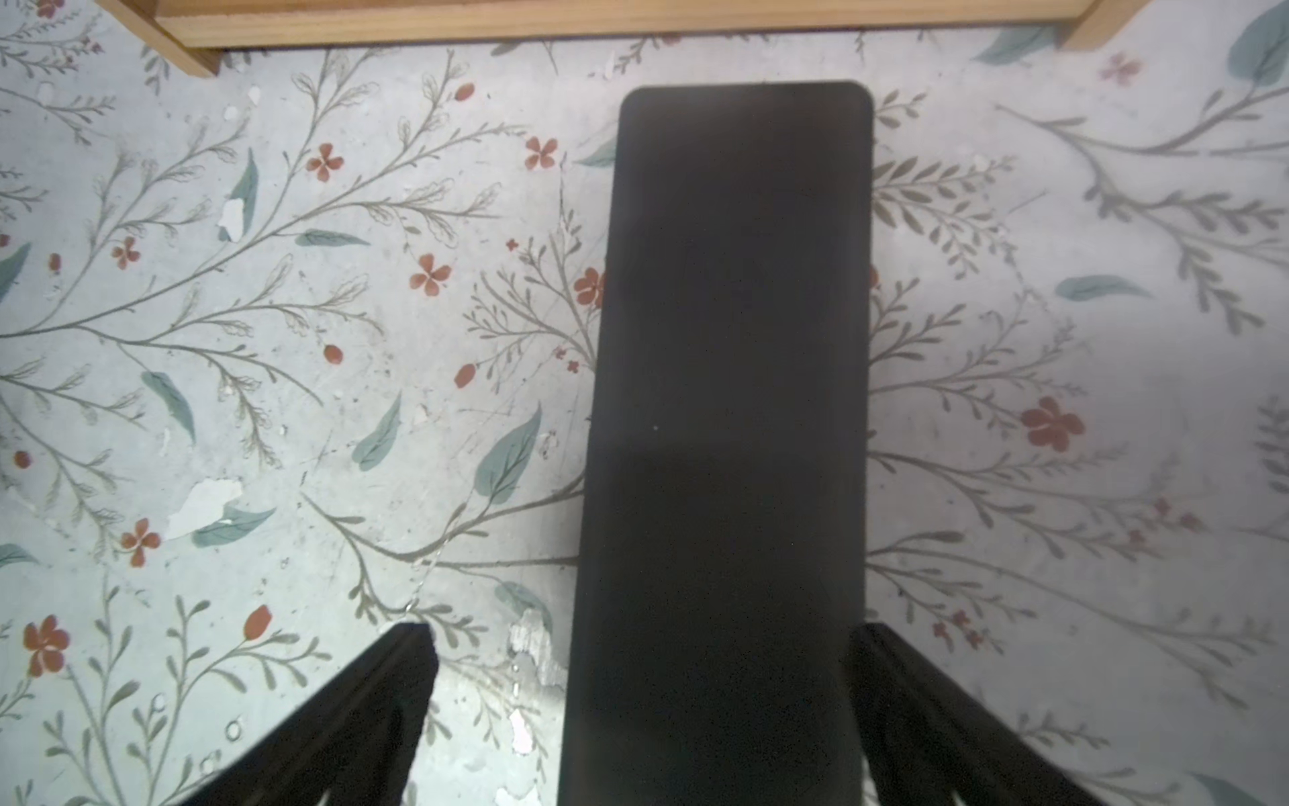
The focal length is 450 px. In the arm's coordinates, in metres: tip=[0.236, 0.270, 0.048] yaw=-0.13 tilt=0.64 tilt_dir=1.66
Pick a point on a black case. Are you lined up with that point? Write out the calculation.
Black case: pixel (718, 611)
Where the gripper would land if lowered vertically: (655, 620)
Error right in the picture ~ 0.017 m
Error up in the picture ~ 0.003 m
Picture right, in the arm's axes = (cos(yaw), sin(yaw)) = (cos(-0.13), sin(-0.13)) = (0.992, -0.130)
Picture up, in the arm's axes = (-sin(yaw), cos(yaw)) = (0.130, 0.992)
Move = error right * picture right + error up * picture up = 0.017 * (0.992, -0.130) + 0.003 * (0.130, 0.992) = (0.017, 0.001) m
Goal = tip + move = (0.236, 0.270) + (0.017, 0.001) = (0.253, 0.271) m
Length of the move = sqrt(0.017**2 + 0.001**2) = 0.017 m
Lined up (within 0.02 m)? 0.017 < 0.02, so yes
